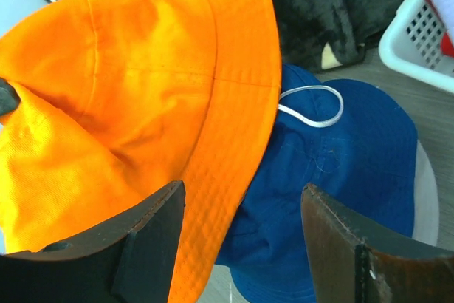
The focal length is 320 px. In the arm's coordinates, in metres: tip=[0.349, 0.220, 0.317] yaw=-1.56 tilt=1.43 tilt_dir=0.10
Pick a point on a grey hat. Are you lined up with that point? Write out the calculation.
Grey hat: at (425, 198)
Spot straight below the gripper: (395, 273)
Offset right in the image ≈ 0.061 m
Offset up in the image ≈ 0.037 m
Image right, in the arm's axes = (cos(yaw), sin(yaw)) = (cos(-1.56), sin(-1.56)) = (0.011, -1.000)
Image up, in the arm's axes = (-sin(yaw), cos(yaw)) = (1.000, 0.011)
Move = offset right × image right + offset up × image up = 0.061 × (0.011, -1.000) + 0.037 × (1.000, 0.011) = (0.038, -0.061) m
Target = tip + move = (0.349, 0.220) + (0.038, -0.061) = (0.387, 0.159) m
Length of the move = √(0.038² + (-0.061)²) = 0.072 m
Lined up (within 0.02 m)? 0.072 ≥ 0.02, so no
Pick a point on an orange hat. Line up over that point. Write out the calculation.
Orange hat: at (130, 94)
Spot straight below the gripper: (395, 273)
Offset right in the image ≈ -0.064 m
Offset up in the image ≈ 0.070 m
Image right, in the arm's axes = (cos(yaw), sin(yaw)) = (cos(-1.56), sin(-1.56)) = (0.011, -1.000)
Image up, in the arm's axes = (-sin(yaw), cos(yaw)) = (1.000, 0.011)
Move = offset right × image right + offset up × image up = -0.064 × (0.011, -1.000) + 0.070 × (1.000, 0.011) = (0.069, 0.065) m
Target = tip + move = (0.349, 0.220) + (0.069, 0.065) = (0.418, 0.285) m
Length of the move = √(0.069² + 0.065²) = 0.095 m
Lined up already (within 0.02 m)? 0.095 ≥ 0.02, so no
